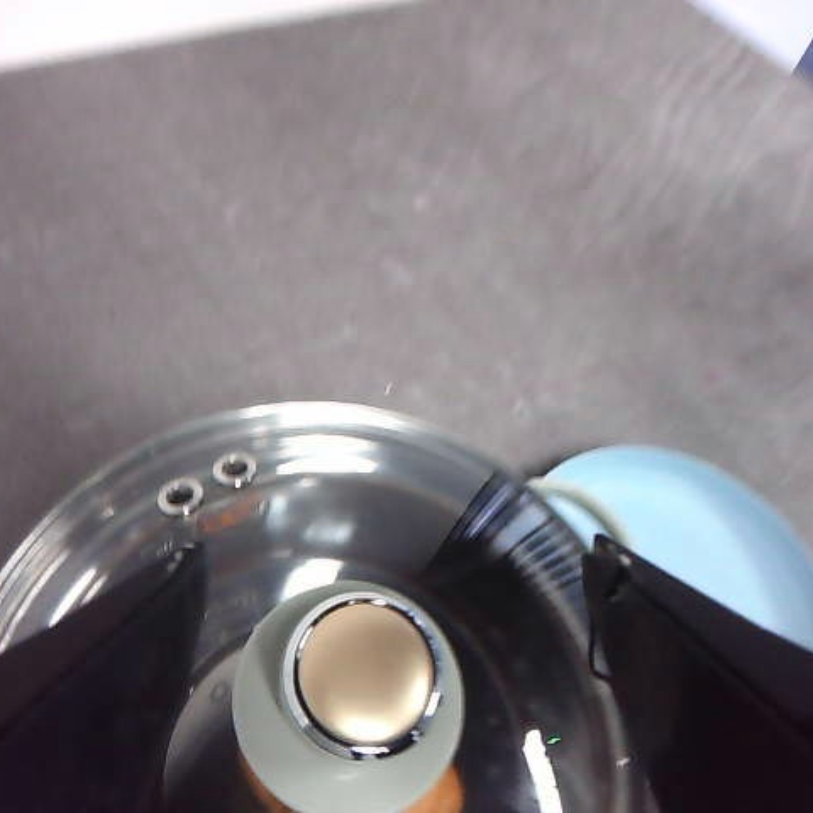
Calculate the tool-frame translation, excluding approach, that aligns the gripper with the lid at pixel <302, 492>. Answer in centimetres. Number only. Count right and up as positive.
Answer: (-4.0, -7.4)
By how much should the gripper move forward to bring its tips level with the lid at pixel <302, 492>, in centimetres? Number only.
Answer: 17.4
